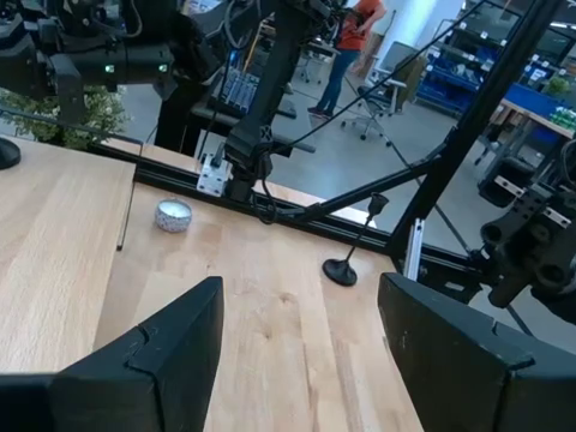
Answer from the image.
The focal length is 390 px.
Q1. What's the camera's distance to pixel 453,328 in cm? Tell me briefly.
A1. In this image, the depth of pixel 453,328 is roughly 7.4 centimetres.

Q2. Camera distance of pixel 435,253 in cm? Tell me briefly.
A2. Pixel 435,253 is at a depth of 92.6 centimetres.

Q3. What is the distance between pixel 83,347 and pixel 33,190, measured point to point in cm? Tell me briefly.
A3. Pixel 33,190 lies at a distance from pixel 83,347 of about 20.5 centimetres.

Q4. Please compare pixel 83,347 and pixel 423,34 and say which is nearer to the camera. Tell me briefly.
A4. Of pixel 83,347 and pixel 423,34, the lower depth value goes to pixel 83,347.

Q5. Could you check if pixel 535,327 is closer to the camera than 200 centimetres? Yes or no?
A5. no

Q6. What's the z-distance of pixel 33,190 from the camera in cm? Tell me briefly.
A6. Along the camera's viewing axis, pixel 33,190 is 38.3 centimetres out.

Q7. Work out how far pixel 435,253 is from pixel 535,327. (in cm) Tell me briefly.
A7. The Euclidean distance from pixel 435,253 to pixel 535,327 measures 234.1 centimetres.

